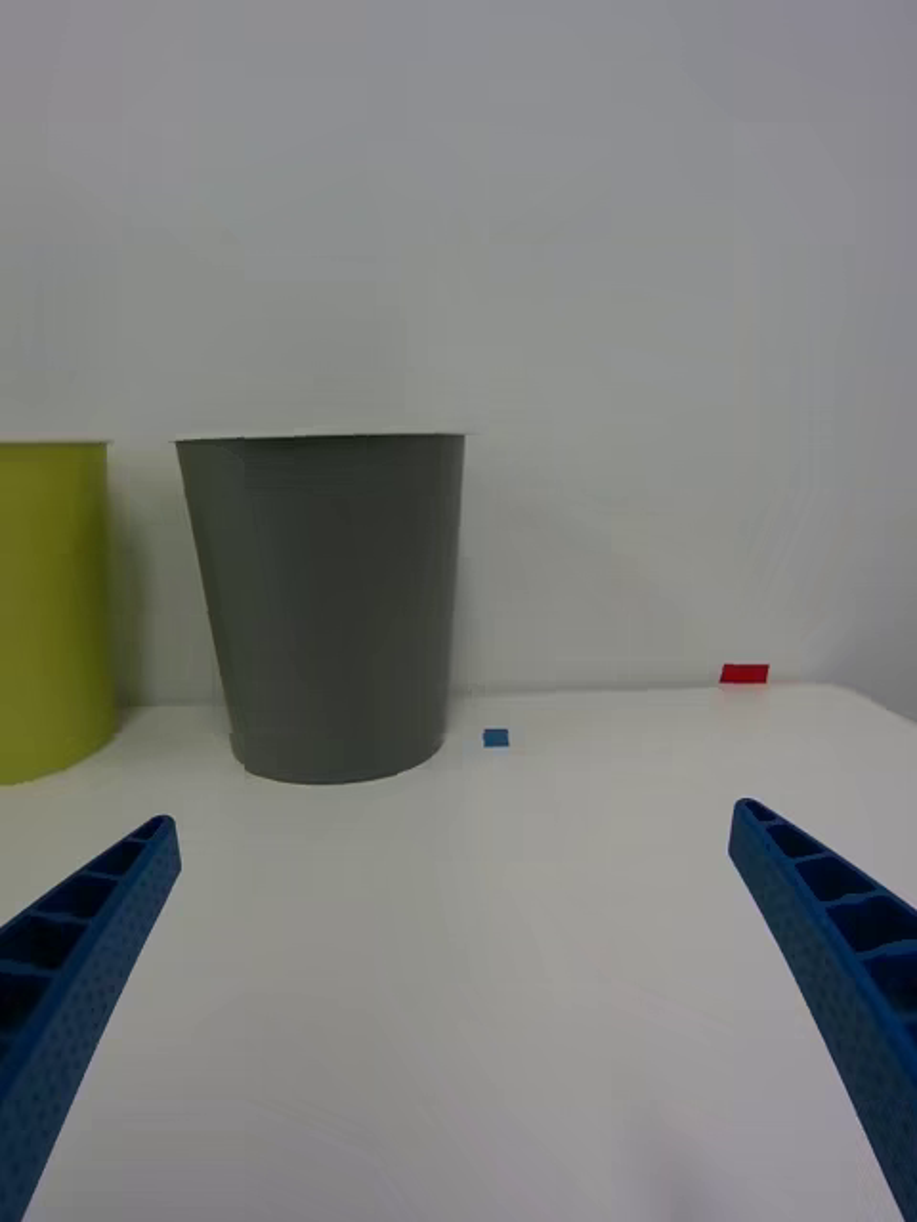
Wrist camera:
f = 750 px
how far is it the yellow-green bin at pixel (56, 659) to the gray bin at pixel (329, 600)
I need it in mm. A rough figure will do.
208
How wide does the gray bin at pixel (329, 600) measure (mm)? A rough figure will do.
165
